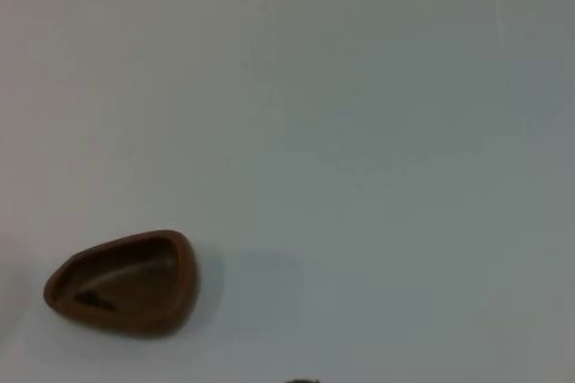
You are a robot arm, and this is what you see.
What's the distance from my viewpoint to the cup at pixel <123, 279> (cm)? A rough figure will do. About 47 cm from the camera.
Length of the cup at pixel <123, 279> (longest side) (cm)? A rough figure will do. Around 10 cm, longest side.
